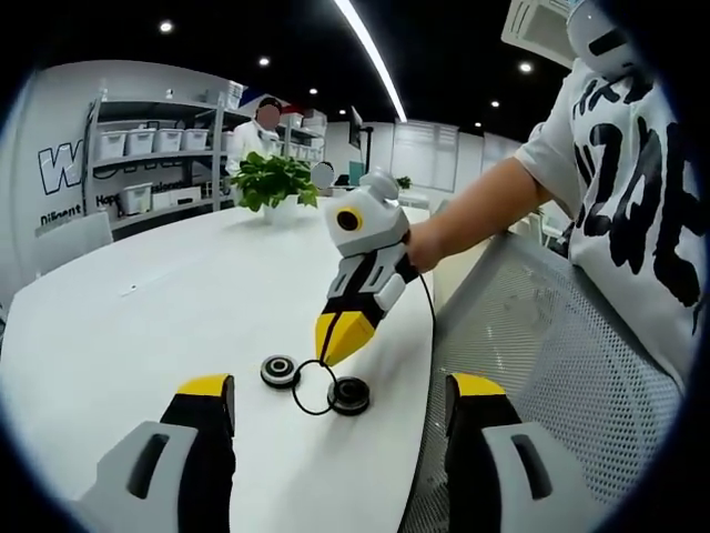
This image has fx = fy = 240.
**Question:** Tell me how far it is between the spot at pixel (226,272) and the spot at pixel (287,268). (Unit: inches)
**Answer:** They're about 5.7 in apart.

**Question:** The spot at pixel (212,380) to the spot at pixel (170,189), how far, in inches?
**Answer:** roughly 117.2 in

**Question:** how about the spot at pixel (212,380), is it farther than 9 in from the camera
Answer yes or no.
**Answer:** No.

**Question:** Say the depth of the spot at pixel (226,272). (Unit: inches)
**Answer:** Roughly 18.8 in.

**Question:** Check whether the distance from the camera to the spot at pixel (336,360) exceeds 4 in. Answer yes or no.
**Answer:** Yes.

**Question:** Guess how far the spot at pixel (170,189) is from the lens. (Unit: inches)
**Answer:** The spot at pixel (170,189) sits about 79.7 in away.

